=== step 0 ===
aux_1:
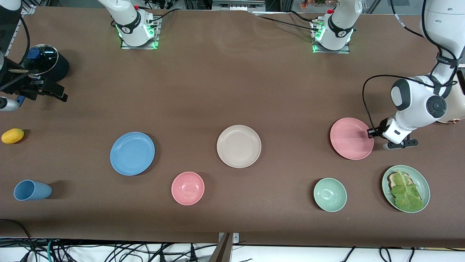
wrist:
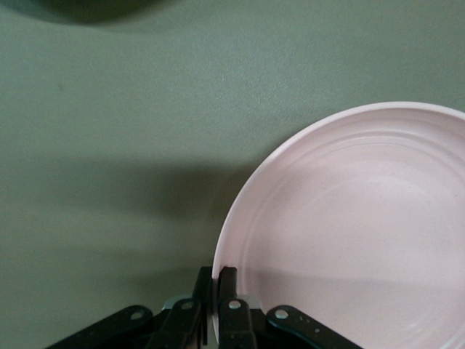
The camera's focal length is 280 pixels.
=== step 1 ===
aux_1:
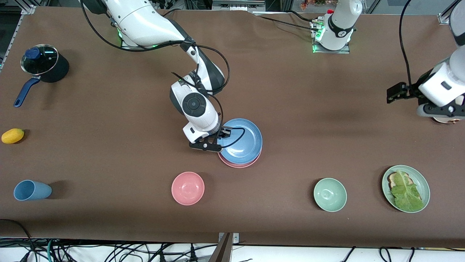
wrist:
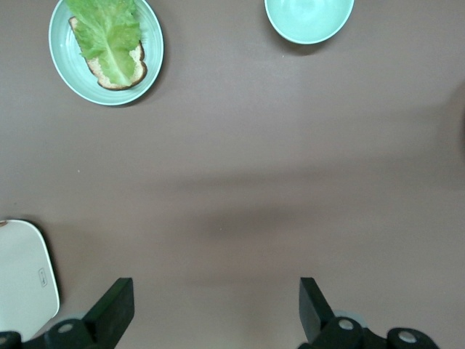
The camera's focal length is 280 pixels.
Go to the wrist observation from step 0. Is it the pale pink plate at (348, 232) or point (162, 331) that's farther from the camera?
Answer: pale pink plate at (348, 232)
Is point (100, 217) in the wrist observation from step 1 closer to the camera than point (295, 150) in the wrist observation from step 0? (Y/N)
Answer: N
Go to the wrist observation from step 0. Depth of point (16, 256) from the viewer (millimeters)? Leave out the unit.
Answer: 172
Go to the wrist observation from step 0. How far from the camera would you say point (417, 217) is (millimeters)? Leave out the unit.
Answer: 166
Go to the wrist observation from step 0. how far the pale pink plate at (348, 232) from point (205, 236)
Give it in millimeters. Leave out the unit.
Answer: 86
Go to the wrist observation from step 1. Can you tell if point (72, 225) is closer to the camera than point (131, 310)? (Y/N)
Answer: N
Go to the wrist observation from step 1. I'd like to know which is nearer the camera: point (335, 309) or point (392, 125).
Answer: point (392, 125)
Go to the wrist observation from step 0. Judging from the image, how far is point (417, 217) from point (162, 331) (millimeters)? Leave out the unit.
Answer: 153
